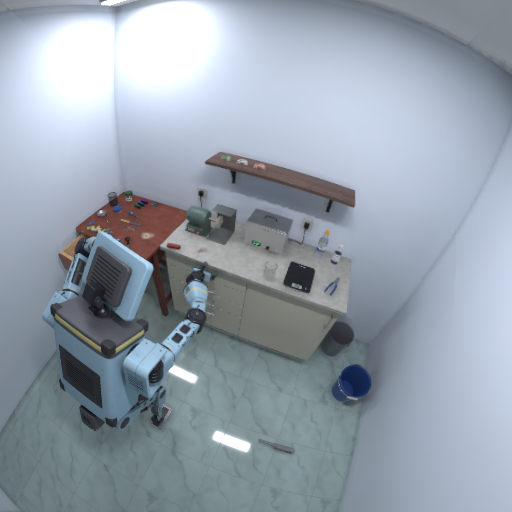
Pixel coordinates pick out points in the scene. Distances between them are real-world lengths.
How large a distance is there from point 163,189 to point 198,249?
2.334 feet

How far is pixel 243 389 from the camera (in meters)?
1.818

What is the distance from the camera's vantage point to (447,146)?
104.3cm

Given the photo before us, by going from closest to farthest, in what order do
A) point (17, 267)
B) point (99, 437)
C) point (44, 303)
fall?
point (17, 267)
point (99, 437)
point (44, 303)

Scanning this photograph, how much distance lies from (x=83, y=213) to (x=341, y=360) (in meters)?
2.558

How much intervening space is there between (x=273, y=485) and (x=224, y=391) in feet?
2.754

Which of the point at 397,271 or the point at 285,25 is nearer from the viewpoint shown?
the point at 285,25

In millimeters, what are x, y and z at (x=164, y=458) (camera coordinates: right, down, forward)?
(-643, 1423, 1309)

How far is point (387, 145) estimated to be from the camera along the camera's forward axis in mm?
1193

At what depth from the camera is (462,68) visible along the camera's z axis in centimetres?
74.0

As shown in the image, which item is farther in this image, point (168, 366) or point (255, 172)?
point (255, 172)

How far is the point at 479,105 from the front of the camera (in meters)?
0.814

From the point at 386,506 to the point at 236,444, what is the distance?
1.113 meters

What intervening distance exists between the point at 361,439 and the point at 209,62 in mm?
2803

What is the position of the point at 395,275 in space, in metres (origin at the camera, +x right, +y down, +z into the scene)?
(1.038, 0.145, 1.695)

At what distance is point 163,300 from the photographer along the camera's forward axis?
204.3 cm

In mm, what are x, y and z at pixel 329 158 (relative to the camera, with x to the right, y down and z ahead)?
(429, -569, 1369)

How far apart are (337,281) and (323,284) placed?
0.326 ft

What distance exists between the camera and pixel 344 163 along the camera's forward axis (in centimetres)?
135.5

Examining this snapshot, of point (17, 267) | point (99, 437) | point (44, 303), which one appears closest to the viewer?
point (17, 267)

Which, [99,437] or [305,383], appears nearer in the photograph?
[99,437]

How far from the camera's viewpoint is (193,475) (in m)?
1.256

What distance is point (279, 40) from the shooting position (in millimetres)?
1014
